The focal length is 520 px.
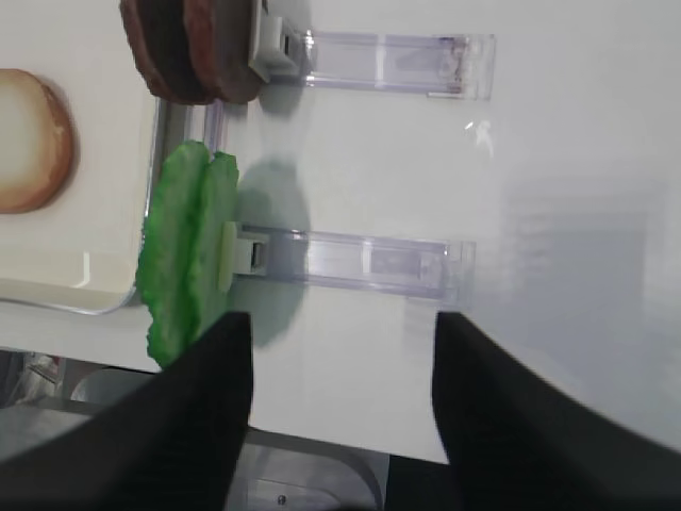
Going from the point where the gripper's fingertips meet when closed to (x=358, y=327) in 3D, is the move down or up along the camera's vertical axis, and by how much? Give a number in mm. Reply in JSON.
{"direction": "down", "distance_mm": 30}

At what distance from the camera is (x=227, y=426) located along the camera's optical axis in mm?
100

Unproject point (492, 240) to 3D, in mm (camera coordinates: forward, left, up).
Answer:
(309, -88, -1)

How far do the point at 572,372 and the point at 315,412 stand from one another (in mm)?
155

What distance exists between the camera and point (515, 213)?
0.31m

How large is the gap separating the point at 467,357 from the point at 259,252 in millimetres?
231

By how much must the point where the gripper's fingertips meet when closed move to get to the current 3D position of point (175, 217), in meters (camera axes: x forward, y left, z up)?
(0.100, 0.071, 0.034)

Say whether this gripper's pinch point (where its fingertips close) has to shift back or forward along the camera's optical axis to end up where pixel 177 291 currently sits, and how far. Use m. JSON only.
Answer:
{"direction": "forward", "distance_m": 0.103}

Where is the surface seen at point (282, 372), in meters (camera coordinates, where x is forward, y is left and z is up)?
(0.329, 0.039, -0.084)

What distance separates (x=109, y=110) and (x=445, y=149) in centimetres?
22.3

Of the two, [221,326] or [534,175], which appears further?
[534,175]

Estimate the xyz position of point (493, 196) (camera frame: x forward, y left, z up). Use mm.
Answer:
(310, -89, 25)

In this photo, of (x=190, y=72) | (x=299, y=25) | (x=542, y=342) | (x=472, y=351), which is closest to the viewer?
(x=472, y=351)

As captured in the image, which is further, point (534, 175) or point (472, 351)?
point (534, 175)

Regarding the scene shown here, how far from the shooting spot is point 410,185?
1.041 ft

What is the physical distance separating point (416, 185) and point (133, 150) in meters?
0.19

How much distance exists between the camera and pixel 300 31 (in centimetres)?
33.0

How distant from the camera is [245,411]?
4.51 inches

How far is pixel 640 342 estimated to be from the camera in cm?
29.6

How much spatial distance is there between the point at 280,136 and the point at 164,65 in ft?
0.28

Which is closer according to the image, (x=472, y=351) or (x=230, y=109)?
(x=472, y=351)

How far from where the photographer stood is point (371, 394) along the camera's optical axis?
1.049 feet

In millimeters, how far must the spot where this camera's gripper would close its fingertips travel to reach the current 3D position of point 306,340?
209

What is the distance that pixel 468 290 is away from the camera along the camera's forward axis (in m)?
0.31

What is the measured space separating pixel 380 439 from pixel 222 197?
0.17 m

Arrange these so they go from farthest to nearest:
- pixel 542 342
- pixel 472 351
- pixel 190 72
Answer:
pixel 542 342, pixel 190 72, pixel 472 351

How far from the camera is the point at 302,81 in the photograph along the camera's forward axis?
0.33m
